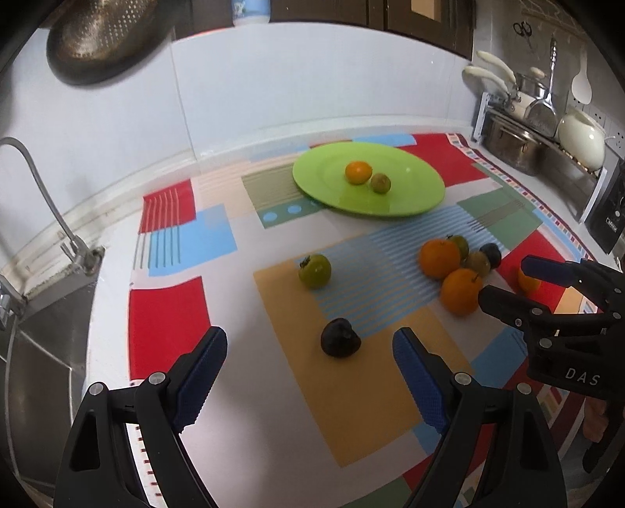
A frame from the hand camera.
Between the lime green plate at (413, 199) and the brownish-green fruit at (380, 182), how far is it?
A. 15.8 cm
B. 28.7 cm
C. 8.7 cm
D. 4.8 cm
D. 4.8 cm

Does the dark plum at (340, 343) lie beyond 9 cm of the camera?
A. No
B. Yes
B. Yes

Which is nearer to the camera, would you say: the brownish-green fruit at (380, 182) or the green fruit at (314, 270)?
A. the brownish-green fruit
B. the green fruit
B. the green fruit

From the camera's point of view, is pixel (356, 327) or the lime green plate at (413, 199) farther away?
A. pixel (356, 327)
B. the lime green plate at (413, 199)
B. the lime green plate at (413, 199)

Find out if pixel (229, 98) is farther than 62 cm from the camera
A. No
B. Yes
A. No

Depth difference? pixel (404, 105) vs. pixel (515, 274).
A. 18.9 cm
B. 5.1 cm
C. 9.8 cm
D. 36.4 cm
A. 18.9 cm

